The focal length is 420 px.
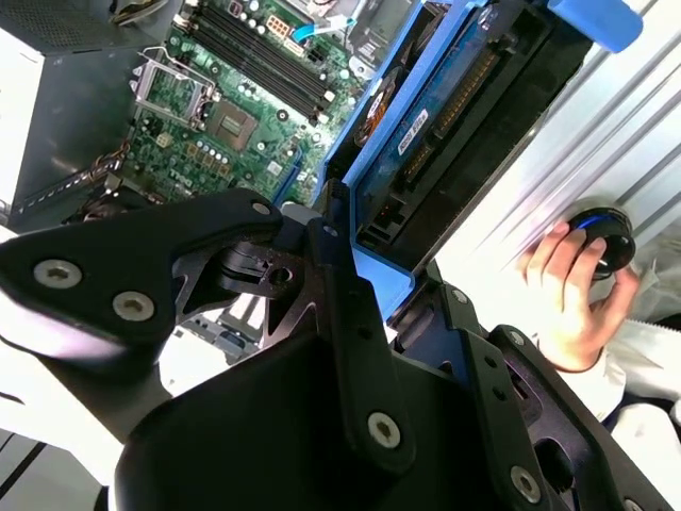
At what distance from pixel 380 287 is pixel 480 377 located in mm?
54

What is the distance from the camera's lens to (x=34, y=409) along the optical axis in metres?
0.07

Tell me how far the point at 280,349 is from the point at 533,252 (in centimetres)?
43.3

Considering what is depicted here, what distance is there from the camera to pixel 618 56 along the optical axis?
14.27 inches

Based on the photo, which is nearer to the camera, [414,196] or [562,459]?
[562,459]

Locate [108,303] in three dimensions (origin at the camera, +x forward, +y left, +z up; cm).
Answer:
(6.4, 3.5, -0.8)

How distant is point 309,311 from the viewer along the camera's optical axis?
95 mm

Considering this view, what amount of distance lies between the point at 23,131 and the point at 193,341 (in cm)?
20.0

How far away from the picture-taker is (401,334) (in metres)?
0.13

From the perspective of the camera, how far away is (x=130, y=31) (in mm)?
385

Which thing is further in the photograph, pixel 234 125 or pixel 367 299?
pixel 234 125

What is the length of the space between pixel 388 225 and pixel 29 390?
10.1 centimetres

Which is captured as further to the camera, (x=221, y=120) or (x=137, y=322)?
(x=221, y=120)

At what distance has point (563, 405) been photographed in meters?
0.10

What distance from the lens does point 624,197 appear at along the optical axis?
420mm

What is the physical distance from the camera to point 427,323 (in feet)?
0.42

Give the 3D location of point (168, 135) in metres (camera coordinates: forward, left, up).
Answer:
(0.434, 0.176, 0.122)

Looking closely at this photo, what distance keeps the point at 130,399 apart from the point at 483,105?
0.369 feet

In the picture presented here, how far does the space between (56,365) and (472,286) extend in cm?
47.9

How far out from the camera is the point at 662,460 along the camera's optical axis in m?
0.59

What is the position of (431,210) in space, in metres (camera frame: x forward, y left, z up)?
(0.134, -0.029, 0.014)

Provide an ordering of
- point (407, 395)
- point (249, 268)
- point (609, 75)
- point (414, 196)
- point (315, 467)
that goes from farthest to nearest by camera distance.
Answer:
point (609, 75) → point (414, 196) → point (249, 268) → point (407, 395) → point (315, 467)

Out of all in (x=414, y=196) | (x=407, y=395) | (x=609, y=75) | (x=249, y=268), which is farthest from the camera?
(x=609, y=75)
